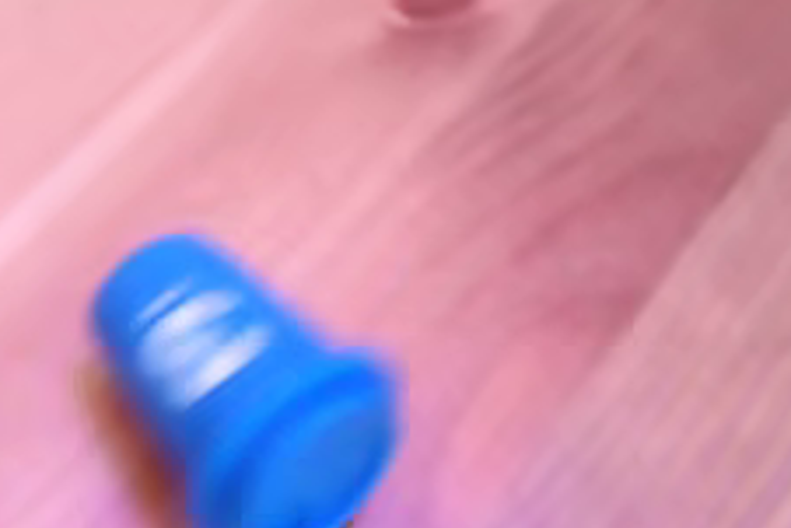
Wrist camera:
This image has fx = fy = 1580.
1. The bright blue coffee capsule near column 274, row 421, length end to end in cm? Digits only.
4.8
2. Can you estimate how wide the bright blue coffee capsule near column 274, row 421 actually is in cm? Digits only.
2.7
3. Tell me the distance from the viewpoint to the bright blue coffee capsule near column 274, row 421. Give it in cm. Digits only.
21.0
